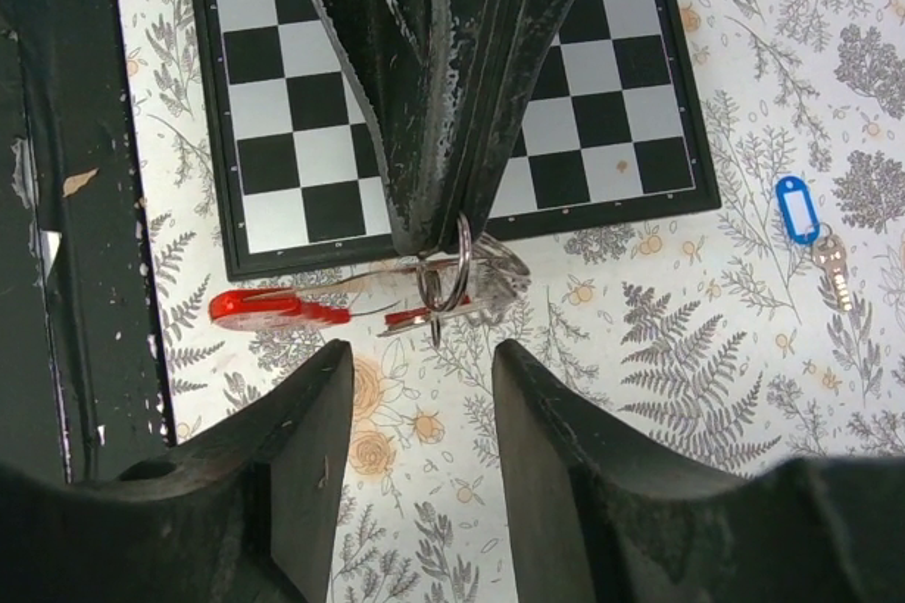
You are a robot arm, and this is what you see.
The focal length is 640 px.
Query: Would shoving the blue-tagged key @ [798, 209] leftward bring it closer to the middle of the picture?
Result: Yes.
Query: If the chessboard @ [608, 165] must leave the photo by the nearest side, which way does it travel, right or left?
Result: Right.
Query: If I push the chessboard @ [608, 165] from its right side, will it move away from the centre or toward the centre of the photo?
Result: Toward the centre.
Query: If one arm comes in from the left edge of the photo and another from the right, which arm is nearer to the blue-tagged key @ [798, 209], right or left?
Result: Right.
